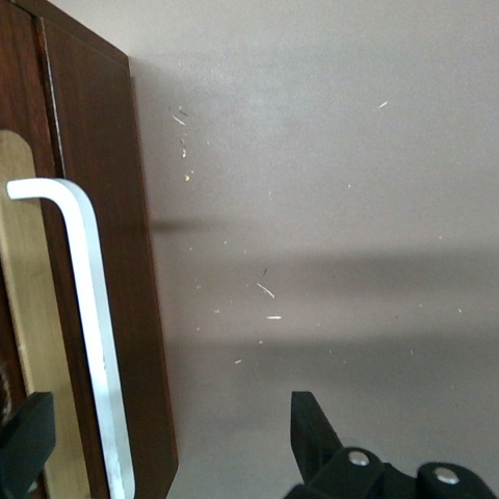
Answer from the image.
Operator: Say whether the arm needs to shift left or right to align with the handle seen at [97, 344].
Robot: left
